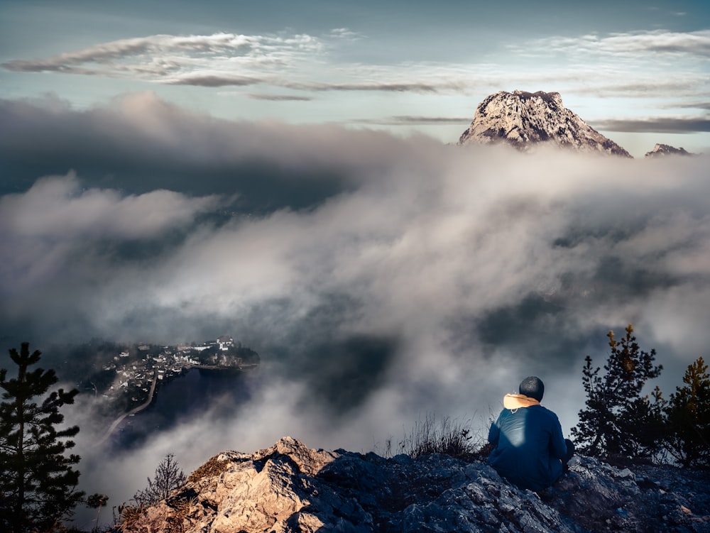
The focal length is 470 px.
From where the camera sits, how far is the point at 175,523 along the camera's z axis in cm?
708

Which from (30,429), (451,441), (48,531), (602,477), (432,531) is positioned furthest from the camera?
(30,429)

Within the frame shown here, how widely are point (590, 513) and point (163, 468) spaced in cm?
831

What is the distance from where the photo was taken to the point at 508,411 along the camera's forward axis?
8328mm

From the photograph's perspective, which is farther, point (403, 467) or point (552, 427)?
point (403, 467)

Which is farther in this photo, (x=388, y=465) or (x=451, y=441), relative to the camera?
(x=451, y=441)

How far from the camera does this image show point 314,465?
27.7 ft

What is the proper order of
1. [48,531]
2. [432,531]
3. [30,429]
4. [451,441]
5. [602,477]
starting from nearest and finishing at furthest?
[432,531] → [48,531] → [602,477] → [451,441] → [30,429]

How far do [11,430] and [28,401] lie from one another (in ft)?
5.29

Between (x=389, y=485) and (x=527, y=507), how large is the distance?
2.47m

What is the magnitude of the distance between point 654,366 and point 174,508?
15.0m

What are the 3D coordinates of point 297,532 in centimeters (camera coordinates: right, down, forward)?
(-73, 335, 594)

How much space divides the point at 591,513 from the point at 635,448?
5810 mm

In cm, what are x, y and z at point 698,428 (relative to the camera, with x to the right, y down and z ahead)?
(786, 370, 1078)

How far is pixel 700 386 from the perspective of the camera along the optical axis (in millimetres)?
11484

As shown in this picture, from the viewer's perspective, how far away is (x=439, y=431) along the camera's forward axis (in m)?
12.0

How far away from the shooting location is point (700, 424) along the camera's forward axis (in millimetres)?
10898

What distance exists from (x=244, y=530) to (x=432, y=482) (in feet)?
12.6

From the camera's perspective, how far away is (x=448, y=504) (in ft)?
23.1

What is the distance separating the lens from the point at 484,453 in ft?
35.9

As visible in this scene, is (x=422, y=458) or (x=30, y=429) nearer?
(x=422, y=458)

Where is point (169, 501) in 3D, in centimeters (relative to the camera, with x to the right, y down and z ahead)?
(-299, 378, 760)

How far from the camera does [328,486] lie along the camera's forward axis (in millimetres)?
7438
